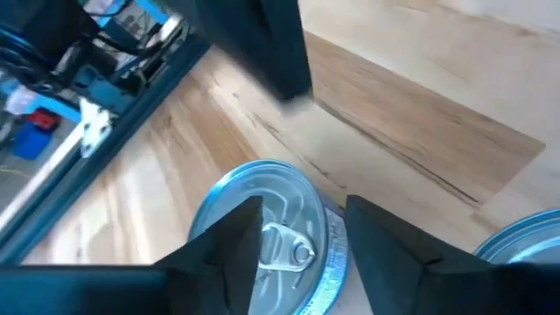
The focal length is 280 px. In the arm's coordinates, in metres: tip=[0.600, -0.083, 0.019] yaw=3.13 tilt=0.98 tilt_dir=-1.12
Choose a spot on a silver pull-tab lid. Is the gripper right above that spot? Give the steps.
Silver pull-tab lid: at (292, 257)
Going straight down, the gripper lands at: (326, 219)
Offset right in the picture ≈ -0.018 m
Offset up in the picture ≈ -0.013 m
Picture right, in the arm's axes = (cos(yaw), sin(yaw)) = (cos(3.13), sin(3.13)) = (-1.000, 0.012)
Picture up, in the arm's axes = (-sin(yaw), cos(yaw)) = (-0.012, -1.000)
Move = offset right × picture right + offset up × picture up = -0.018 × (-1.000, 0.012) + (-0.013) × (-0.012, -1.000) = (0.018, 0.013) m
Target = tip + move = (0.600, -0.083) + (0.018, 0.013) = (0.618, -0.070) m
Length of the move = √(0.018² + 0.013²) = 0.022 m
Lined up (within 0.02 m)? 0.022 ≥ 0.02, so no
